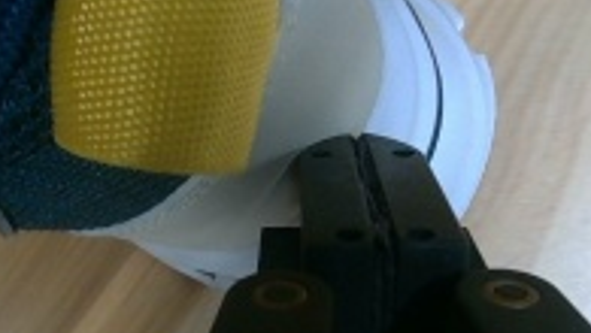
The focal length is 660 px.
Operator: How far off is point (x=447, y=74) from whoever took this picture? Reply in plain English.
Robot: Roughly 150 millimeters from the viewpoint.
Operator: What's the depth of point (x=368, y=192) in this frame? Reply in plain English.
Robot: 106 millimeters, roughly.
Operator: Tell me the distance between point (x=368, y=192) and point (x=1, y=237). Reply in plain English.
Robot: approx 128 millimeters
Operator: Which one is more in the foreground, point (x=31, y=258) or point (x=504, y=216)? Reply in plain English.
Robot: Point (x=504, y=216) is nearer the lens.
Operator: Roughly how far is point (x=447, y=74) from point (x=31, y=258) in the actual scene? Reply in plain English.
Robot: It comes to 124 millimeters.
